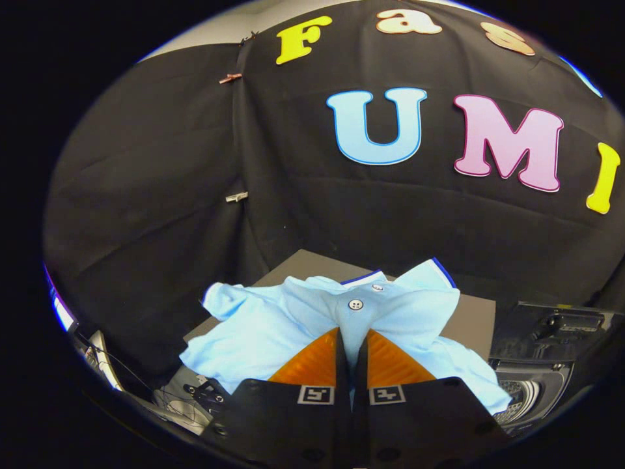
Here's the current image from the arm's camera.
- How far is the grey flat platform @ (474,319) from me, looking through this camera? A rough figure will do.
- 218mm
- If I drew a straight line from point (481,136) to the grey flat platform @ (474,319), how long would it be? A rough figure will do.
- 615mm
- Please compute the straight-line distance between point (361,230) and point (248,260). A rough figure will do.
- 648mm
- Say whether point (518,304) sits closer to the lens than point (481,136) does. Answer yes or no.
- no
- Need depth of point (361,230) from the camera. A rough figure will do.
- 871mm
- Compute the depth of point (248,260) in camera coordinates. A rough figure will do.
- 1140mm
